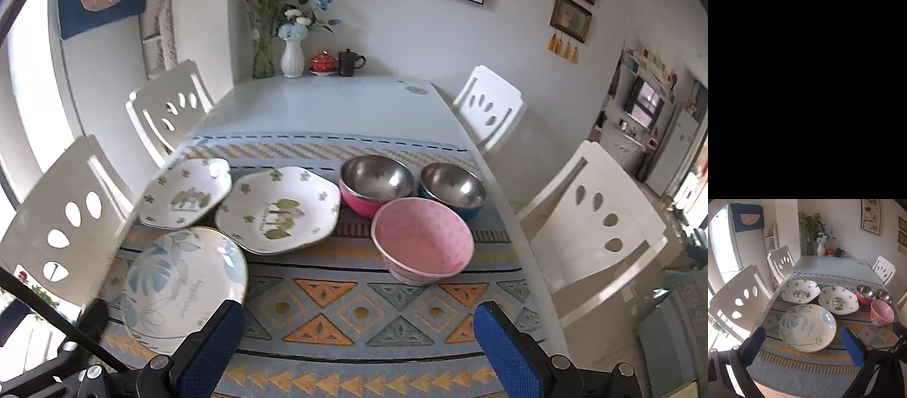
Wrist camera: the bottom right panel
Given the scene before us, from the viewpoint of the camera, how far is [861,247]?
0.900 meters

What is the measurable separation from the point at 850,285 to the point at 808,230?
2.489 feet

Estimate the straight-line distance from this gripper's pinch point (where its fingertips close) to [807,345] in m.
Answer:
0.182

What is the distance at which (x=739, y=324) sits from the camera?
1.128 feet

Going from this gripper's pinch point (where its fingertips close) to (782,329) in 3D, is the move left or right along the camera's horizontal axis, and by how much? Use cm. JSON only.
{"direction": "left", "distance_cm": 7.8}

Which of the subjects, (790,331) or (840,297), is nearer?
(790,331)

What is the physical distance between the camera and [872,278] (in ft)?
2.126

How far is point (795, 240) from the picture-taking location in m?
0.849

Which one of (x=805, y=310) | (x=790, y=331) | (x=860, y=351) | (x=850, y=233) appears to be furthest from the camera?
(x=850, y=233)

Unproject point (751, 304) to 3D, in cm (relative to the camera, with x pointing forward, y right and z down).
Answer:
(42.8, -29.3, 3.0)

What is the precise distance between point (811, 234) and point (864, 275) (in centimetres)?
69.1

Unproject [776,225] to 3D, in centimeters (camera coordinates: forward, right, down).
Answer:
(73.7, -31.5, -78.9)

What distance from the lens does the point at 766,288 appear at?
1.745 feet

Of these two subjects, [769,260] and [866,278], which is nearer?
[769,260]

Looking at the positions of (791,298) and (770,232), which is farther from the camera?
(770,232)

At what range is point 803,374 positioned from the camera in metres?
0.208

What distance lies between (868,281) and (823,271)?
361 mm

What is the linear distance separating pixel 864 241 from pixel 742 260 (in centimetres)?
142.1

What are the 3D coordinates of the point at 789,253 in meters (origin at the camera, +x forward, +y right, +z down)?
(0.844, -0.177, -0.451)

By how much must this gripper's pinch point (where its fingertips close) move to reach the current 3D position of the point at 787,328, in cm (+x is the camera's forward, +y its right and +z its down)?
(19.3, -6.4, 6.8)

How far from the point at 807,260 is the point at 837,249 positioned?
401mm

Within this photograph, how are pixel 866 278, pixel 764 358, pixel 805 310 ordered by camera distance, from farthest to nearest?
pixel 866 278, pixel 805 310, pixel 764 358

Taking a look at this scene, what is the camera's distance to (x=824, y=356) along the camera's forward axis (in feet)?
0.829

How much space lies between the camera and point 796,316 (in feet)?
1.196

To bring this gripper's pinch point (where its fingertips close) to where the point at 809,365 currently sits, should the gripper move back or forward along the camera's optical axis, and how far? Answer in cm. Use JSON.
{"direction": "forward", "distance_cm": 10.2}

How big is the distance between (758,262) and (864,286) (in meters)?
1.180

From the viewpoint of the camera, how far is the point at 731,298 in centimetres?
31.6
